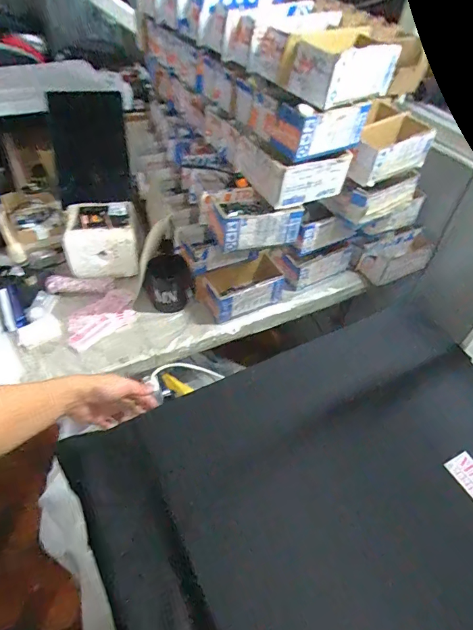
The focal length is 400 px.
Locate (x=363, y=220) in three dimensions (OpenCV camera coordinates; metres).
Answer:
(0.254, -0.189, 0.797)

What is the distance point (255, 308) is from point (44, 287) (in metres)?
0.45

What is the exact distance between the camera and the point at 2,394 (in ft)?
1.47

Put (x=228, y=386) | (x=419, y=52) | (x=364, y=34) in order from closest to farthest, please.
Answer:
(x=228, y=386)
(x=364, y=34)
(x=419, y=52)

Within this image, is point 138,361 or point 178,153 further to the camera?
point 178,153

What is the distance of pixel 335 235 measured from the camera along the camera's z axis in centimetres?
88.2

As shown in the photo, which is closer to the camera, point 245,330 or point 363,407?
point 363,407

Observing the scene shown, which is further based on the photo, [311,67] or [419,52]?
[419,52]

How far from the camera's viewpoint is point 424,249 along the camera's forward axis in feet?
3.01

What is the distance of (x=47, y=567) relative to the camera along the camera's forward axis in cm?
71.6

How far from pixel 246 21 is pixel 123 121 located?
0.49 meters

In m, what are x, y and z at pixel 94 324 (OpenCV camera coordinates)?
(-0.288, 0.020, 0.808)

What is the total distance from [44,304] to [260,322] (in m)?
0.46

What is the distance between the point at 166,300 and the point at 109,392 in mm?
286

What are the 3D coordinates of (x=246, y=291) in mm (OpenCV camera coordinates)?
(21, -47, 807)

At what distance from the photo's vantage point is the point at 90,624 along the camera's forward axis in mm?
682

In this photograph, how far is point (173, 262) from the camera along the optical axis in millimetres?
825

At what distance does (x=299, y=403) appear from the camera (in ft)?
1.85

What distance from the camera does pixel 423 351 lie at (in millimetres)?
627

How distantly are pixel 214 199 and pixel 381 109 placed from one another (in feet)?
1.40

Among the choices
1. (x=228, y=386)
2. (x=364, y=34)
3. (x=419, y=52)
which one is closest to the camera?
(x=228, y=386)

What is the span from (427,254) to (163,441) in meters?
0.74

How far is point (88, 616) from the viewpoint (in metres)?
0.69
